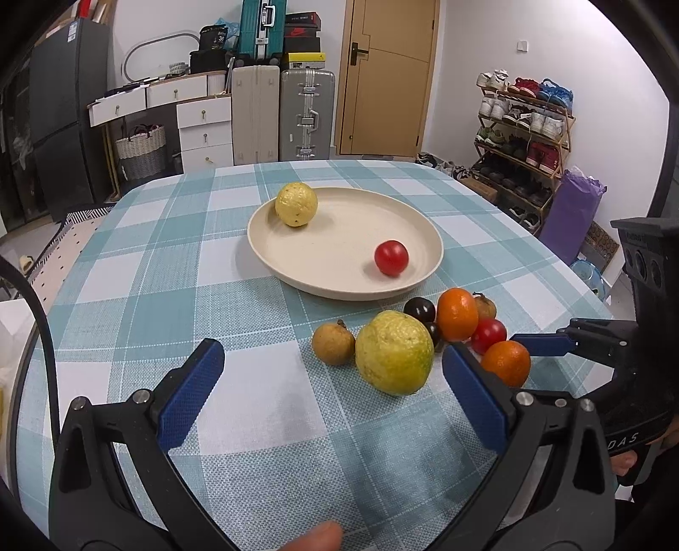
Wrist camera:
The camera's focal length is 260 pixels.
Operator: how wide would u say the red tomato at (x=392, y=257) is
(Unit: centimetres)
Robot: 3.6 cm
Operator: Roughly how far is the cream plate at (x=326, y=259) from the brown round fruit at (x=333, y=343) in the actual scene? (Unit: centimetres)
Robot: 13.1 cm
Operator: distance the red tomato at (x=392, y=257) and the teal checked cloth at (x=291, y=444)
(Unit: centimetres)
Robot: 20.4 cm
